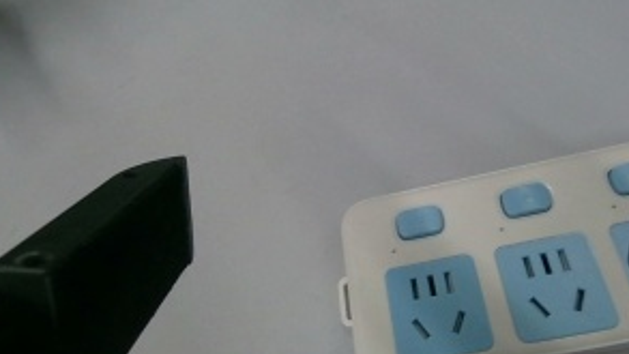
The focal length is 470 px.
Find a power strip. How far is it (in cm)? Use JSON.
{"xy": [490, 282], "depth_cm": 16.8}
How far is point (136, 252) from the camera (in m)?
0.074
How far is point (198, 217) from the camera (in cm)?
24.3
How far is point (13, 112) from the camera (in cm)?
31.6
